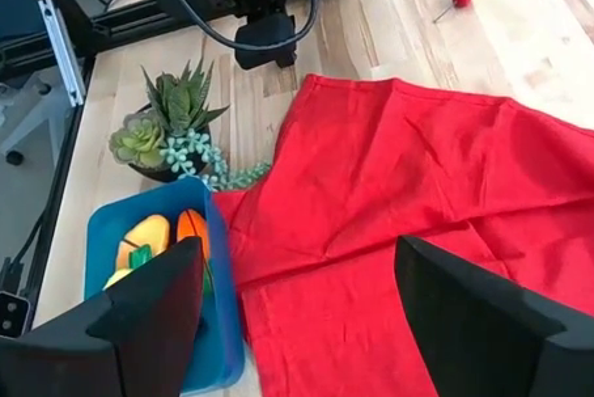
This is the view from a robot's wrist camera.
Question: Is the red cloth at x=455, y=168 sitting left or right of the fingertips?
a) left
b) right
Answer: b) right

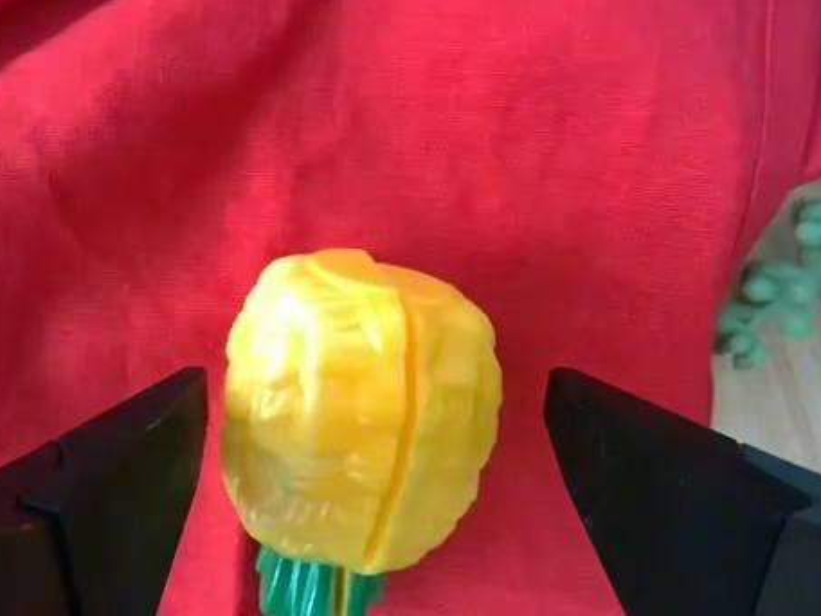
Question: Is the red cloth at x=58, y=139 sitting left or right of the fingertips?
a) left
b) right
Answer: a) left

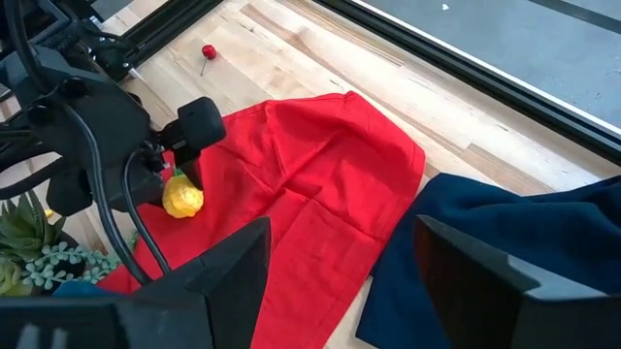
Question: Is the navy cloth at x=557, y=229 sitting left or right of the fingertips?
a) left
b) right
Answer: b) right

